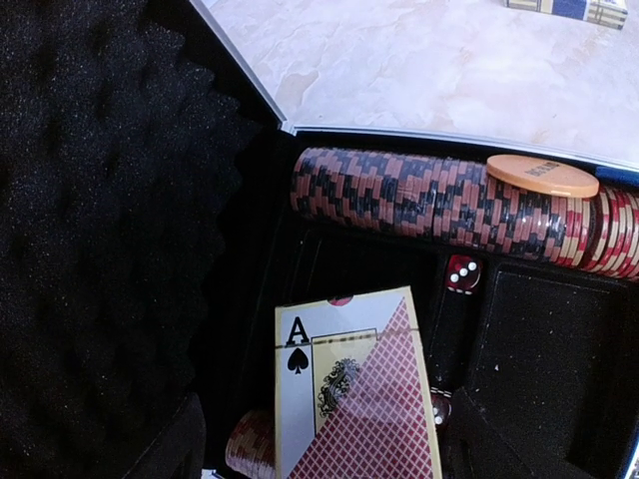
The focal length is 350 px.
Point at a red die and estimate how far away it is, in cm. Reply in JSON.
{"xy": [464, 268], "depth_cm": 14.9}
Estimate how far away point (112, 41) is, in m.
0.082
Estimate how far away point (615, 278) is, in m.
0.119
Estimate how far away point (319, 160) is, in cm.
16.5
